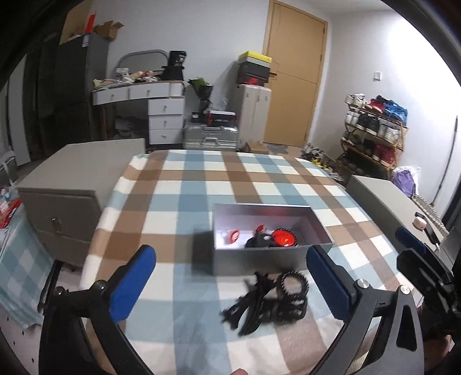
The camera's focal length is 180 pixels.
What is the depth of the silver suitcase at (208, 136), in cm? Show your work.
Actual size ≈ 47.4 cm
Opposite edges: (183, 136), (238, 138)
Size in the image = √((238 − 183)² + (138 − 136)²) = 55 px
Depth = focal length × actual size ÷ size in the image = 180 × 47.4 ÷ 55 = 155.1 cm
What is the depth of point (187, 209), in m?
0.36
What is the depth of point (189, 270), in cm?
24.6
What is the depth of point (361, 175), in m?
1.31
